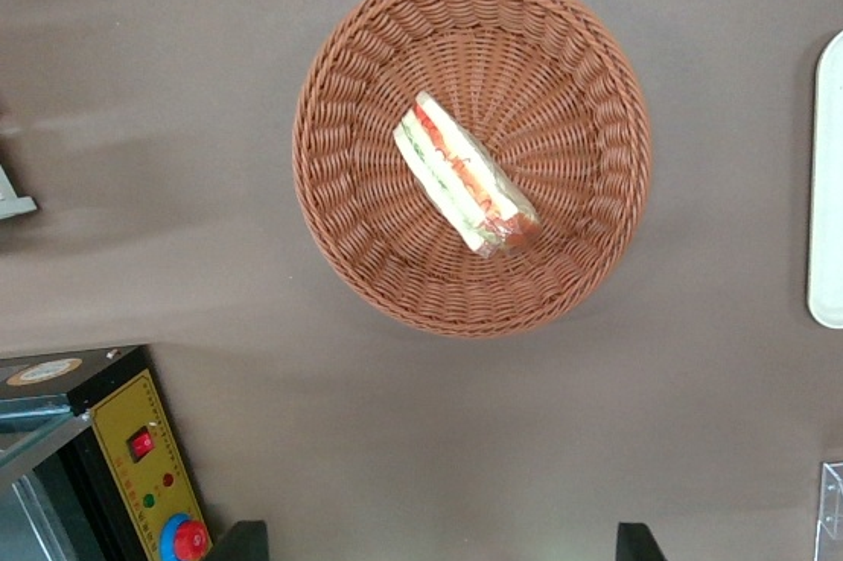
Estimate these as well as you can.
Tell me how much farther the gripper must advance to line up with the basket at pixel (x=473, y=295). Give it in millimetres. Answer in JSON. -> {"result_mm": 400}
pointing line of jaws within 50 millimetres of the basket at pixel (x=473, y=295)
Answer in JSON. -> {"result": true}
